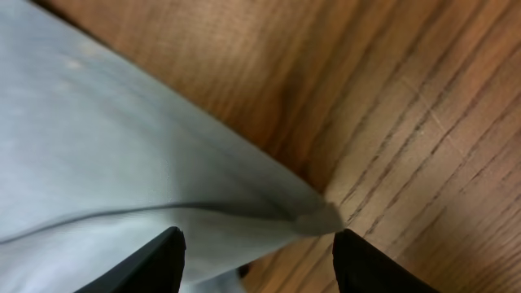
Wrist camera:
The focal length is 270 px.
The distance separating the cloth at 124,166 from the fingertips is seven centimetres.
